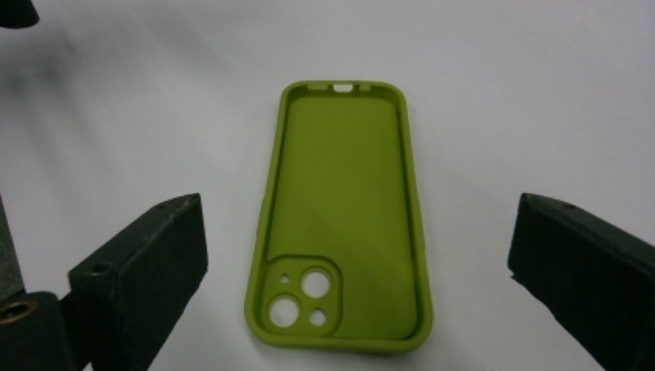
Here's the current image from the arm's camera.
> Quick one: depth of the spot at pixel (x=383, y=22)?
Its depth is about 279 millimetres.
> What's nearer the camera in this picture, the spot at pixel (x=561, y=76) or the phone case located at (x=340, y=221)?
The phone case located at (x=340, y=221) sits closer.
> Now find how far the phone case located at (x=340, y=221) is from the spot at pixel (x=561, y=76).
Somewhere around 201 millimetres.
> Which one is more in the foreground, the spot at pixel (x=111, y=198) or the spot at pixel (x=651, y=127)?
That would be the spot at pixel (x=111, y=198).
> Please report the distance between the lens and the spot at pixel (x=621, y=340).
Depth: 65 millimetres.
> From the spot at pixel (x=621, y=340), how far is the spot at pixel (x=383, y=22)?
Straight line: 271 millimetres.
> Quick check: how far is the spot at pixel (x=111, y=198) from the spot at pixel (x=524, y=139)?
About 243 millimetres.
